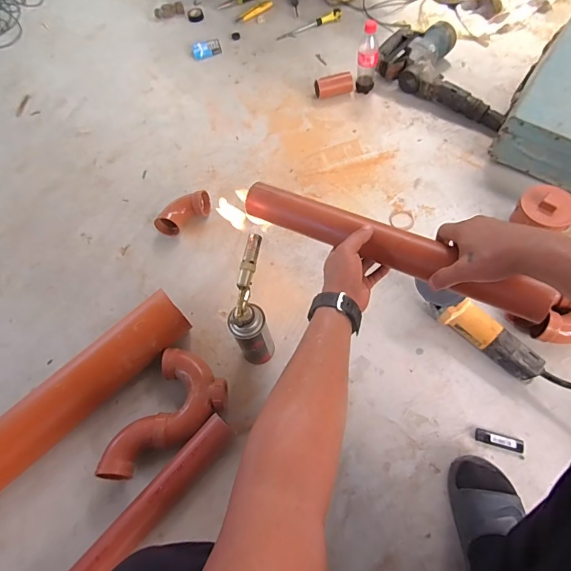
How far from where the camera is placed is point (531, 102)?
0.848m

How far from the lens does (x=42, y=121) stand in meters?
1.147

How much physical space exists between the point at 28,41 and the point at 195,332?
1.279 meters

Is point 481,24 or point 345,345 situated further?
point 481,24

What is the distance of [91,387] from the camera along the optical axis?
695 millimetres

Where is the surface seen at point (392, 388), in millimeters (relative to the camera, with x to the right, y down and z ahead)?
(203, 197, 729)

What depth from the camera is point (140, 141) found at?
1.093m

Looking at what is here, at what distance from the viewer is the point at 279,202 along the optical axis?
589 millimetres

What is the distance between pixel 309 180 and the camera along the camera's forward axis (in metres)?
0.993

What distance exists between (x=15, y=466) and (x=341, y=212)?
2.348 ft

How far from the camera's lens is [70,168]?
106.2cm

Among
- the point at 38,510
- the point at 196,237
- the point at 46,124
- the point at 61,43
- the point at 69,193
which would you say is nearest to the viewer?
the point at 38,510

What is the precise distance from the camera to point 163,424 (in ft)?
2.208

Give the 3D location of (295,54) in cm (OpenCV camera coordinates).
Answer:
(3.3, -74.0, 122.0)

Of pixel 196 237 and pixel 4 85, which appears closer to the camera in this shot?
pixel 196 237

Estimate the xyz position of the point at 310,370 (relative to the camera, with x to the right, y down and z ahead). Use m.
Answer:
(0.027, 0.090, 0.403)

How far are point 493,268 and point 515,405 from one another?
394 mm

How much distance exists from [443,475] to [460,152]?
77.1cm

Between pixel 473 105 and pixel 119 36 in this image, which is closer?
pixel 473 105

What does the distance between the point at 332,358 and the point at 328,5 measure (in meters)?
1.366

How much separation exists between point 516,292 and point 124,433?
2.105 feet

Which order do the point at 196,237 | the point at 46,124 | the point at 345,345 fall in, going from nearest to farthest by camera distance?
the point at 345,345 → the point at 196,237 → the point at 46,124

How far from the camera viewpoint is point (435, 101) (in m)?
1.051
